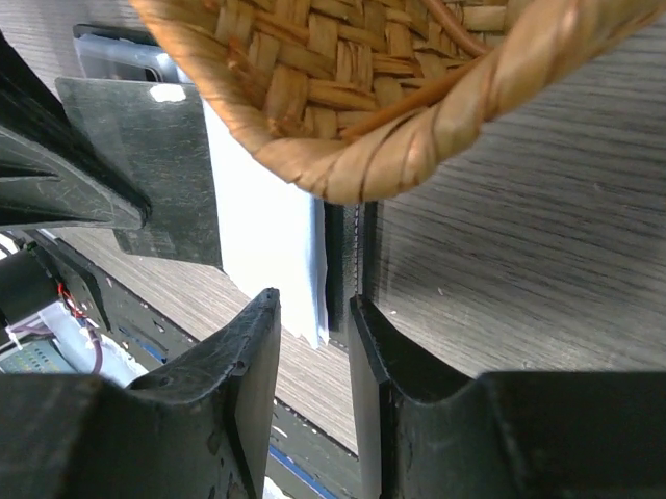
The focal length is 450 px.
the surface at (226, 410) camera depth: 6.6 cm
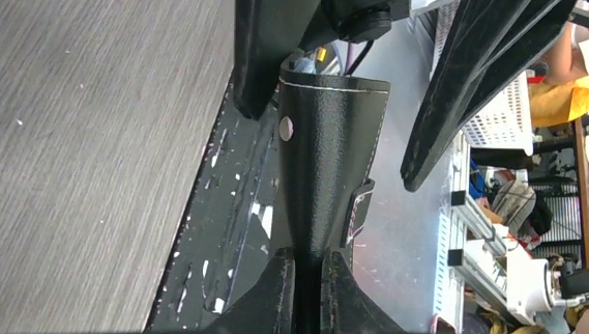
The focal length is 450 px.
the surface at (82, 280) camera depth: 29.0 cm
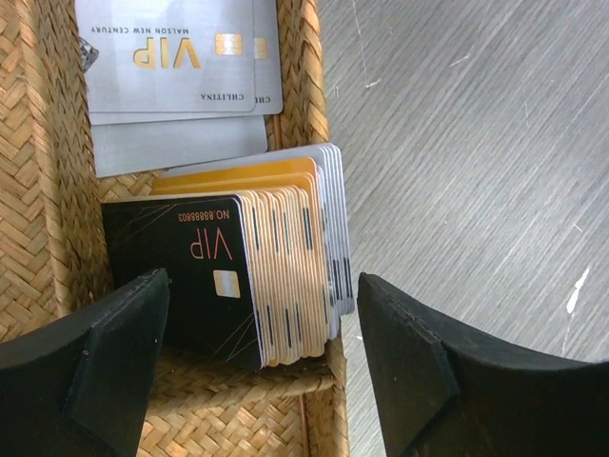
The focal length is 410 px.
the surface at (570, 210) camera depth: 23.8 cm
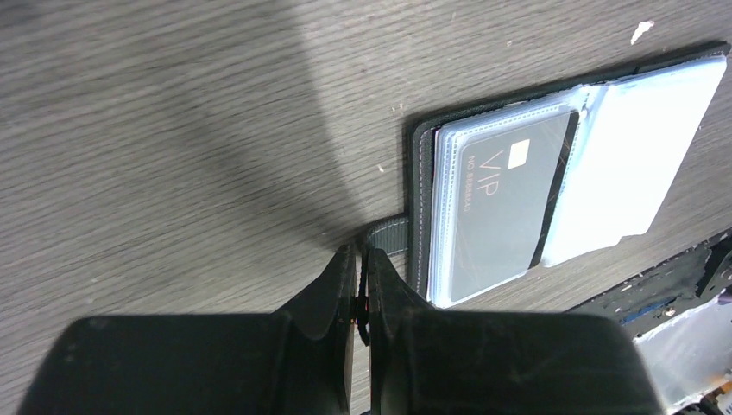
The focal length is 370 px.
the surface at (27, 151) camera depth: 9.4 cm
